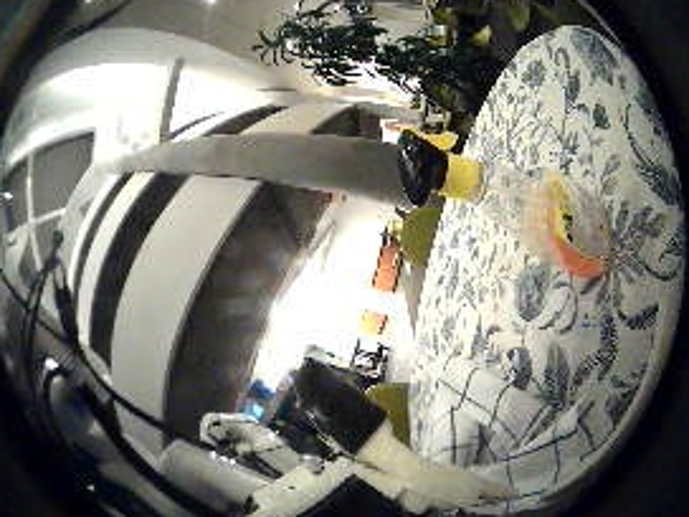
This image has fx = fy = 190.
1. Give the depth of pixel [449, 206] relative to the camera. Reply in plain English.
I'd say 2.2 ft.
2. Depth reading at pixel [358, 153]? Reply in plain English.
Depth: 5.4 ft.
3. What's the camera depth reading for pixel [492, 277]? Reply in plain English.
About 1.0 ft from the camera.
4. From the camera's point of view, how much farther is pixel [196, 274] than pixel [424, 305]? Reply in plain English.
Around 2.8 ft deeper.
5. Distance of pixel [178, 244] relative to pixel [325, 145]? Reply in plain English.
Looks like 6.3 ft.
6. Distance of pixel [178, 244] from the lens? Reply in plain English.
It's roughly 5.5 ft from the lens.
